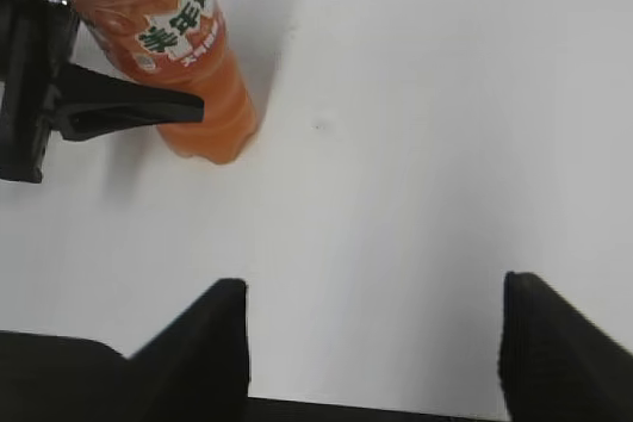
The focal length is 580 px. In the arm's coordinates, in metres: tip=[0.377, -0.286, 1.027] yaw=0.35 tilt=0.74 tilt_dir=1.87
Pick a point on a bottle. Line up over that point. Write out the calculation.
Bottle: pixel (179, 54)
Where the gripper would land: (353, 365)
Gap right in the picture ≈ -0.091 m
Gap up in the picture ≈ 0.150 m
Picture right, in the arm's axes = (cos(yaw), sin(yaw)) = (cos(0.35), sin(0.35)) = (0.939, 0.343)
Picture up, in the arm's axes = (-sin(yaw), cos(yaw)) = (-0.343, 0.939)
Move = gap right × picture right + gap up × picture up = -0.091 × (0.939, 0.343) + 0.150 × (-0.343, 0.939) = (-0.137, 0.110) m
Goal = tip + move = (0.377, -0.286) + (-0.137, 0.110) = (0.240, -0.176) m
Length of the move = √((-0.137)² + 0.110²) = 0.176 m
Lined up to begin with (within 0.02 m)? 0.176 ≥ 0.02, so no
